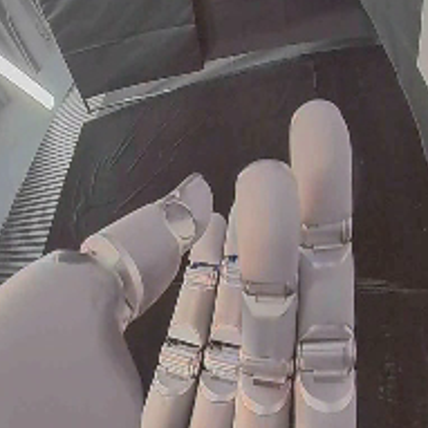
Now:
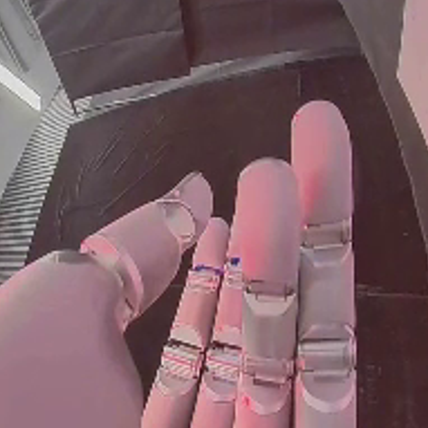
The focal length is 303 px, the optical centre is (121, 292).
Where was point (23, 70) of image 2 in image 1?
[35, 70]
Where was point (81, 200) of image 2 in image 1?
[96, 198]
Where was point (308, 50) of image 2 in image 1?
[322, 41]
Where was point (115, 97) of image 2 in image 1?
[127, 94]
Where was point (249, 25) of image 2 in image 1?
[262, 18]
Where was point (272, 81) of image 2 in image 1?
[286, 74]
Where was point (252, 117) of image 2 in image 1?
[267, 111]
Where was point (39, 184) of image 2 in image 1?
[52, 184]
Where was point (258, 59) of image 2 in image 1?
[272, 52]
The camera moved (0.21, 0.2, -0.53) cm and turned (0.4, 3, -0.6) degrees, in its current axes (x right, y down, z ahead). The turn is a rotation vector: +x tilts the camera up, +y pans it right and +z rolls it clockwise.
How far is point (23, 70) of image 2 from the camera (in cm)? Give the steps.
Match in image 1: (35, 70)
Lens distortion: too large to triangulate
Depth by eye ≈ 223.5 cm
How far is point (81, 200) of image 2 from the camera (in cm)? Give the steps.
Match in image 1: (96, 198)
Lens distortion: too large to triangulate
Depth by eye ≈ 113.2 cm
